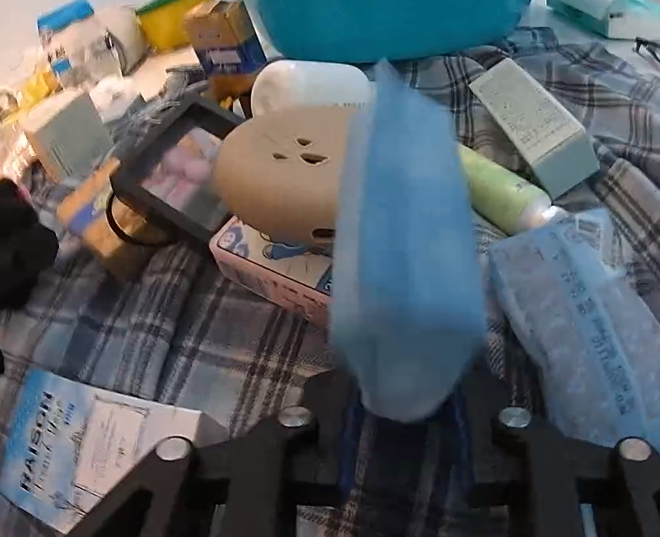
[request] Does the camera see pixel (x=303, y=374) from a shorter distance than pixel (x=188, y=243)? Format: JSON
[reply] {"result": true}
[request] Distance between pixel (x=181, y=45) and pixel (x=647, y=164) please
(in cm) Format: JSON
[reply] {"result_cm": 64.4}
[request] what is distance of pixel (x=647, y=164) to the camera
(in cm) Format: JSON
[reply] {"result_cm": 14.0}
[request] Say the depth of pixel (x=624, y=129). (in cm) Format: JSON
[reply] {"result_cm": 16.2}
[request] How far is pixel (x=429, y=475) from pixel (x=188, y=243), in cm? Format: JSON
[reply] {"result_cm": 13.9}
[request] quick check: pixel (x=429, y=475) or pixel (x=181, y=45) closer to cam? Format: JSON
[reply] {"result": "pixel (x=429, y=475)"}
[request] Looking at this photo, what's the depth of pixel (x=375, y=250), in cm? Format: JSON
[reply] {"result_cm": 5.6}
